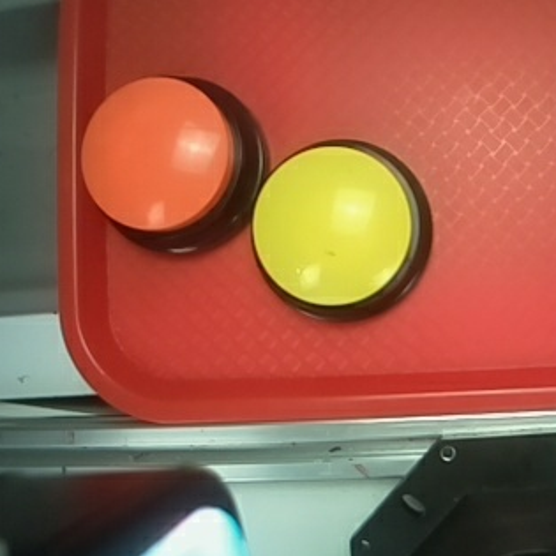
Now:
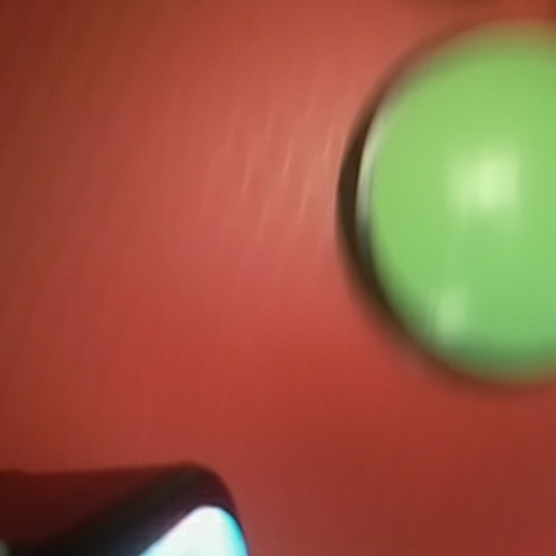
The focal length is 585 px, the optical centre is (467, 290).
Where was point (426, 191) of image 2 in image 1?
out of view
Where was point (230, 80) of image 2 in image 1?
out of view
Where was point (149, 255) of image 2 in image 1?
[525, 55]
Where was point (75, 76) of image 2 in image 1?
out of view
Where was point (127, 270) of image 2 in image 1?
[512, 59]
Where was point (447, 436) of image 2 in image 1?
out of view
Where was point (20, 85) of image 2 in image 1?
out of view
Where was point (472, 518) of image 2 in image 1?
out of view
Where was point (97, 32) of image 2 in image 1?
out of view
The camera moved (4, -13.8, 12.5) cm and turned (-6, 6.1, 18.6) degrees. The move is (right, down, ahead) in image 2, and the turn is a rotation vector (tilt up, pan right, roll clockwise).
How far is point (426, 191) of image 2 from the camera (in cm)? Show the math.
Same point in image 1: out of view, so can't triangulate
Depth by eye ~ 12.2 cm
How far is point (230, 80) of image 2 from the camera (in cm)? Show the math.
Same point in image 1: out of view, so can't triangulate
Depth by eye ~ 15.4 cm
